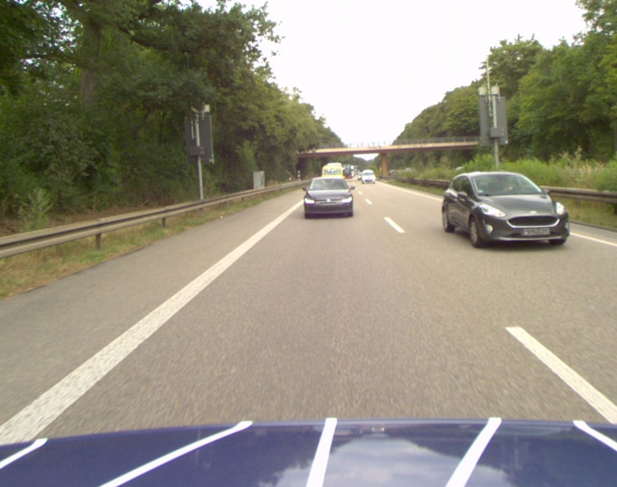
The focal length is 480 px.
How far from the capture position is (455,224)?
35.0ft

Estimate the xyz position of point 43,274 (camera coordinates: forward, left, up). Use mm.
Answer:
(8799, 4573, -497)

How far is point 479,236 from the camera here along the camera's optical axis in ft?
37.2

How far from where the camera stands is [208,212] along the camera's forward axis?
21.7 meters

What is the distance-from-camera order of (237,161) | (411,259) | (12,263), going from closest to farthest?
(12,263)
(411,259)
(237,161)

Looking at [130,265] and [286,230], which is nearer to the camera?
[130,265]

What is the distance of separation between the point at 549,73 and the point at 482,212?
4693 cm

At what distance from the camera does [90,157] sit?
16.9 m

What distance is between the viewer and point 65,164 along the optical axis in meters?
15.6

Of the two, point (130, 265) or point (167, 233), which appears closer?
point (130, 265)

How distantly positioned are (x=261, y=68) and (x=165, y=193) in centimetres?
1995

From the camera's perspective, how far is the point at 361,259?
9183 mm

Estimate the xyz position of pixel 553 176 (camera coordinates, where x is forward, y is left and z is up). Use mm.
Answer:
(15819, -8322, 2271)

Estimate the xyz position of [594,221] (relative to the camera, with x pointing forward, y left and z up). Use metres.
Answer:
(11.94, -7.27, 0.56)

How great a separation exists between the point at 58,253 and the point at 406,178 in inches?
1730

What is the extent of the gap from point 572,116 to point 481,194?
42.4 meters

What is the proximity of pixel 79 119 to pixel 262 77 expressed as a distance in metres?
21.5

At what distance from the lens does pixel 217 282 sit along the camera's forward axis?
7954 mm

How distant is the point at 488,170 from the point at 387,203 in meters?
6.55

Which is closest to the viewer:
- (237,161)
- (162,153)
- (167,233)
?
(167,233)

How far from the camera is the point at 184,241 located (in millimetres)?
13110

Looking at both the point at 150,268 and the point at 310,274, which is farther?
the point at 150,268

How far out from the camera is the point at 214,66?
81.4ft
